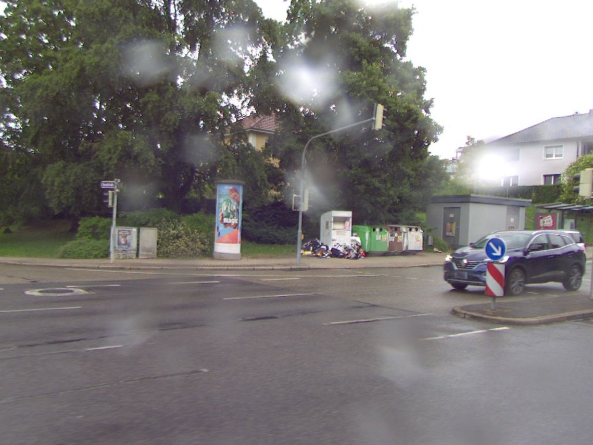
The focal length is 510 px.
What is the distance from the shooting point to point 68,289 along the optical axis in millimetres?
11269

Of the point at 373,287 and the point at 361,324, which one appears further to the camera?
the point at 373,287

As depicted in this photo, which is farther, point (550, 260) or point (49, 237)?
point (49, 237)

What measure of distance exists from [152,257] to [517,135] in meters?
49.9

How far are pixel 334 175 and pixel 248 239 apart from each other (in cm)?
725

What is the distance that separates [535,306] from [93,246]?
18287 mm

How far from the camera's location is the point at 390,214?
33.1 metres

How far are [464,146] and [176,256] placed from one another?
45156mm

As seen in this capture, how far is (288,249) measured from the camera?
2640 cm

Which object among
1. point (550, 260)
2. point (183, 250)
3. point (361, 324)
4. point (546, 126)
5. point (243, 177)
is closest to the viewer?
point (361, 324)

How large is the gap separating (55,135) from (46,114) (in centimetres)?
261

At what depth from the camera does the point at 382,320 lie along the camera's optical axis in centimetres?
892

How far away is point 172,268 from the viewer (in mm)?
18123

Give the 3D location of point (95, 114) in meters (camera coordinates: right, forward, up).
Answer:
(-11.48, 28.19, 5.93)

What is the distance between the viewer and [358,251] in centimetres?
2634

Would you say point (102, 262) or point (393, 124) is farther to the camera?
point (393, 124)

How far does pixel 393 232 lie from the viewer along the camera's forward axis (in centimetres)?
2772

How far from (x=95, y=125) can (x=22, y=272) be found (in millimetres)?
13194

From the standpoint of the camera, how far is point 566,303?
9.87 metres

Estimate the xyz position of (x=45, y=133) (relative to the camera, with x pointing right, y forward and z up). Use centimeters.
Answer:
(-1239, 2407, 425)

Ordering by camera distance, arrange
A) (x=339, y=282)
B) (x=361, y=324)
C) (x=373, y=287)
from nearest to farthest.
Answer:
(x=361, y=324)
(x=373, y=287)
(x=339, y=282)

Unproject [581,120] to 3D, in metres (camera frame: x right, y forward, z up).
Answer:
(29.30, 57.39, 10.15)

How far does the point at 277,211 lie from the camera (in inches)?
1306
